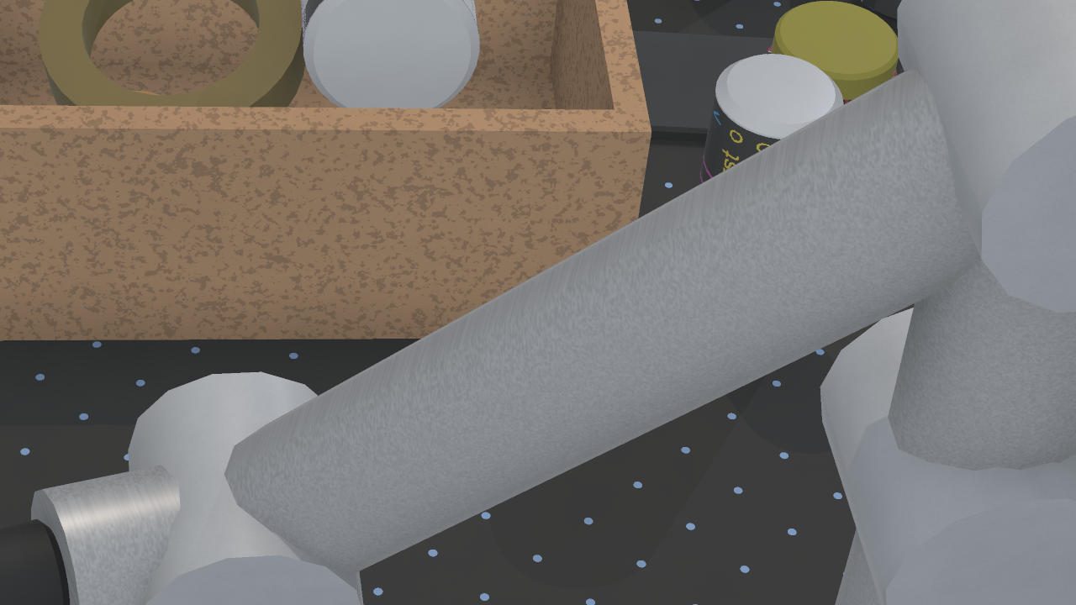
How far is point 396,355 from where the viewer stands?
793 millimetres

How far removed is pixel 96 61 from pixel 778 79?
360mm

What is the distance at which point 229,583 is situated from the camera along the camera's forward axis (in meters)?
0.81

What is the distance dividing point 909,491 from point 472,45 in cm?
34.0

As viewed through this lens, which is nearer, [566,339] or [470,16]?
[566,339]

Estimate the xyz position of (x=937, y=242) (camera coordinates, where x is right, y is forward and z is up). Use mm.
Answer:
(112, 661, 17)

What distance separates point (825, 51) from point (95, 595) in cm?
42.3

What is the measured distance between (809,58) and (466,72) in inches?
6.14

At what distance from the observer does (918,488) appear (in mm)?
729

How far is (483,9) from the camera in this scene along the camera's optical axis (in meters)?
1.15

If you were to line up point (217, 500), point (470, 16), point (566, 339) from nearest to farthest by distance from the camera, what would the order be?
point (566, 339) → point (217, 500) → point (470, 16)

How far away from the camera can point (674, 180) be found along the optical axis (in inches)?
44.41

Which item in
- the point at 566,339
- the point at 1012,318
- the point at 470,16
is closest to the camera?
the point at 1012,318

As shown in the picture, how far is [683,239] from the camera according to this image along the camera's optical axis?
70.5 centimetres

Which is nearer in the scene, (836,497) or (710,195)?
(710,195)

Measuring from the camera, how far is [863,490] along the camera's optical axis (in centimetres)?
75.4

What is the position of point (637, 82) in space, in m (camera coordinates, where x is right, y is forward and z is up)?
(0.042, 0.987, 0.092)

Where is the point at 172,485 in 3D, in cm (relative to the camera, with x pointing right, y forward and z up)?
(-12.8, 83.2, -6.4)

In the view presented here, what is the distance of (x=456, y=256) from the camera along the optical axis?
1.00 meters

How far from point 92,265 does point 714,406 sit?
10.70 inches

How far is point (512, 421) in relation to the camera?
2.457 ft

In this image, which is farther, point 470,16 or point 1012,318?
point 470,16

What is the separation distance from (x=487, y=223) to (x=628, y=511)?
134mm
